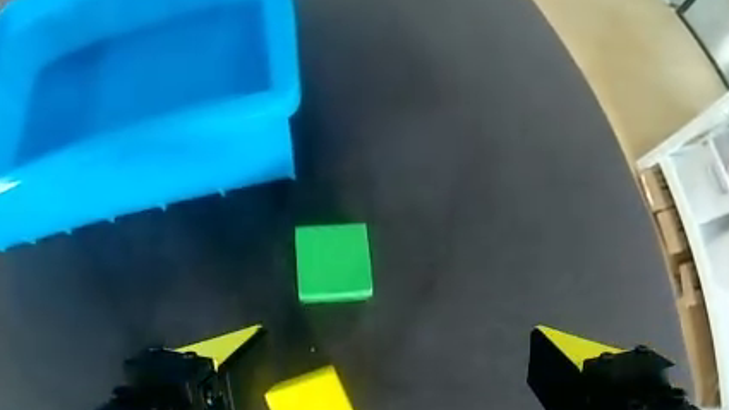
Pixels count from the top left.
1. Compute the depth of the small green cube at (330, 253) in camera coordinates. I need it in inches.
5.6 inches
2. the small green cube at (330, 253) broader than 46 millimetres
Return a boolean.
False
